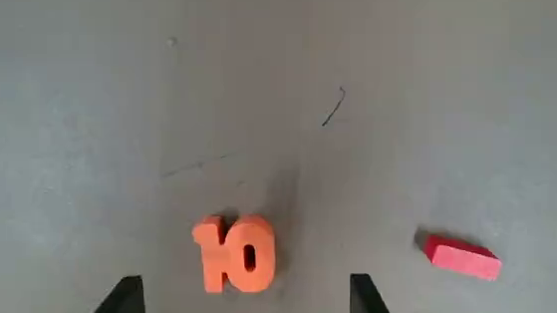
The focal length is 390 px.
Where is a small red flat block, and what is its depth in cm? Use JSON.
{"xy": [462, 258], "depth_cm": 18.3}
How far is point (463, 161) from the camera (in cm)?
18.5
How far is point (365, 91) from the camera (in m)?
0.184
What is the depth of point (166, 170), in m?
0.199
